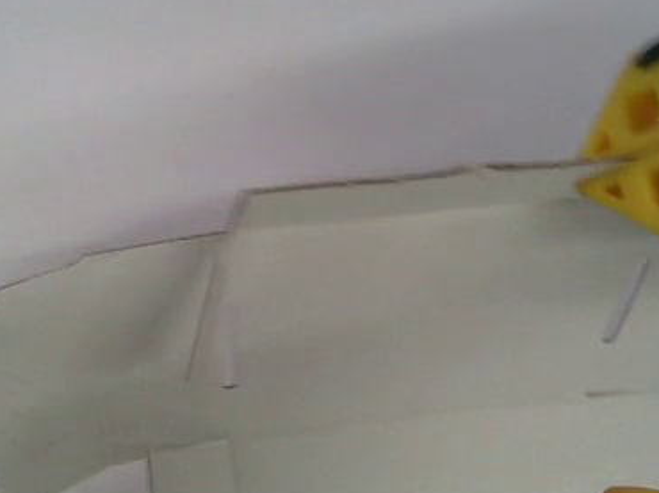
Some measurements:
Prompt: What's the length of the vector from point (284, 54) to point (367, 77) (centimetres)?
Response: Approximately 4.8cm

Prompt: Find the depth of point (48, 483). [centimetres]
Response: Approximately 24.8cm

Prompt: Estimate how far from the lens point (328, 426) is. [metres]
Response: Approximately 0.284m

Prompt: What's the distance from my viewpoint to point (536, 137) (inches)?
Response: Approximately 15.1in

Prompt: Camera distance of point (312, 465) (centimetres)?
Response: Approximately 27.6cm

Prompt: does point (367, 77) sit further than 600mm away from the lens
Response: No

